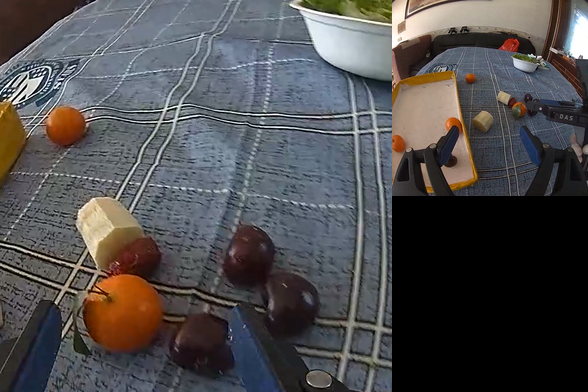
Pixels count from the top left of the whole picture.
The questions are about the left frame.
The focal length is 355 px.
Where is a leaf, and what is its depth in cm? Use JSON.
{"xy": [79, 342], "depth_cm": 17.2}
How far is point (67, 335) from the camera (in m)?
0.178
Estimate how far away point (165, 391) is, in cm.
14.5
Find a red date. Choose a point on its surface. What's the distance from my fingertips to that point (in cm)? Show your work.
Where the fingertips would meet: pixel (146, 313), depth: about 12.9 cm
Red date: pixel (137, 258), depth: about 17.9 cm
Forward = object depth - fingertip depth = 17.9 - 12.9 = 5.0 cm
Right of the fingertips: about -0.4 cm
Down from the fingertips: about -1.5 cm
Total distance = sqrt(forward^2 + right^2 + down^2) = sqrt(5.0^2 + (-0.4)^2 + (-1.5)^2) = 5.2 cm
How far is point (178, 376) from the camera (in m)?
0.148
